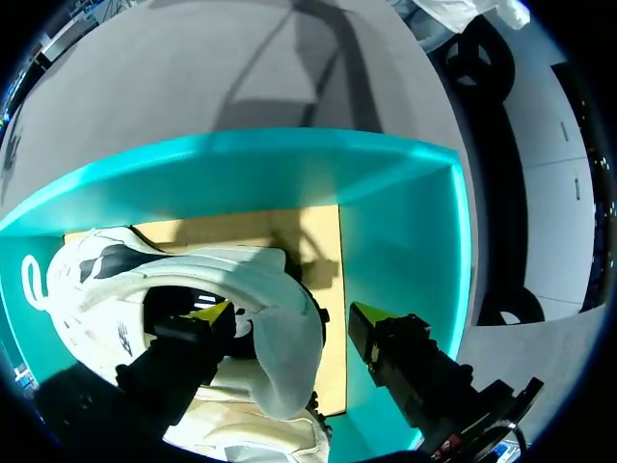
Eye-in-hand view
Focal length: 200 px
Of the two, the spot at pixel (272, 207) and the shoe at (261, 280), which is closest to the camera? shoe at (261, 280)
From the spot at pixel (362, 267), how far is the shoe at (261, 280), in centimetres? 8.9
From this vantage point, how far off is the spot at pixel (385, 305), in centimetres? 12.7
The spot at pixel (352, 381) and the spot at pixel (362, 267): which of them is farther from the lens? spot at pixel (352, 381)
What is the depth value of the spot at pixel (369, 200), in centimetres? 13.7
